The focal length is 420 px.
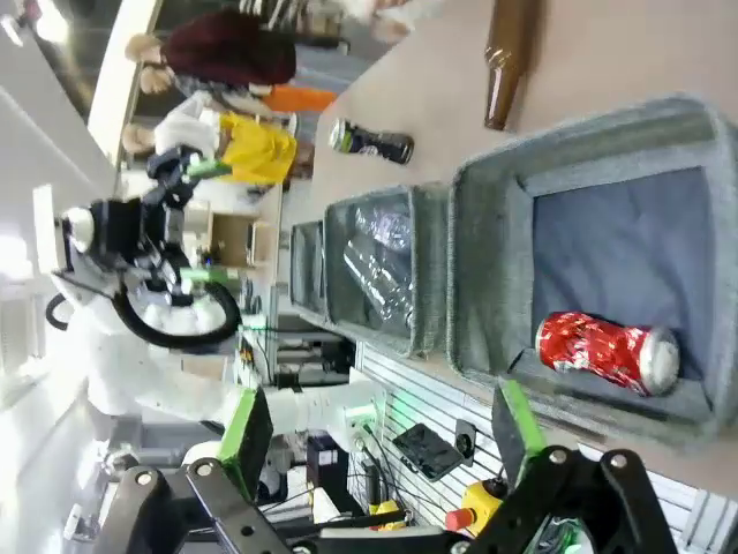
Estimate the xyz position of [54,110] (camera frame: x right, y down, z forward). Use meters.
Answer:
(-2.637, -1.473, 2.562)

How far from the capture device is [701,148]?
0.227m

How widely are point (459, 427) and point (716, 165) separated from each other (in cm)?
64.7

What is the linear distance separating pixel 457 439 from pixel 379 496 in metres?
0.362

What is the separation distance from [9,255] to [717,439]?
326.5 cm

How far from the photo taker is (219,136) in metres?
2.250

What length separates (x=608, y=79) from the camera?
1.055 feet

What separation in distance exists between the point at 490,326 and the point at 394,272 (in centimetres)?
27.3

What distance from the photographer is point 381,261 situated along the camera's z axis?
0.728 m

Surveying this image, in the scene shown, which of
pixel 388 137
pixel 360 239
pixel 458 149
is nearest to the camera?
pixel 458 149

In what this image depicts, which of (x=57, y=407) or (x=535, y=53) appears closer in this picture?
(x=535, y=53)

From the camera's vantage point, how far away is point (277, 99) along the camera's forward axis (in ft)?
8.221

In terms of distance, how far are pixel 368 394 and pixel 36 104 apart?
3184 mm

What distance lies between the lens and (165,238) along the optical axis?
1.147ft

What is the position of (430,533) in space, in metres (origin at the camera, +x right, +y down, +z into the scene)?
(0.013, 0.054, 0.080)

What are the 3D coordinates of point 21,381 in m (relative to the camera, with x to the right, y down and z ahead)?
(-2.473, 0.673, 2.171)

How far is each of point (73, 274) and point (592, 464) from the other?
0.426m

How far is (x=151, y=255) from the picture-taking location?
35.0cm

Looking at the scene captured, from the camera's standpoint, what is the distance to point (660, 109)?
0.672 feet

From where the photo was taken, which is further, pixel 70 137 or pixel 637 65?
pixel 70 137

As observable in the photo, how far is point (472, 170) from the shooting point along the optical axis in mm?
396

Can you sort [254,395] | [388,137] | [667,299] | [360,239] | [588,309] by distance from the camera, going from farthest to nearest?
[360,239], [388,137], [588,309], [667,299], [254,395]

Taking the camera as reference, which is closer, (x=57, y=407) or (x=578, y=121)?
(x=578, y=121)
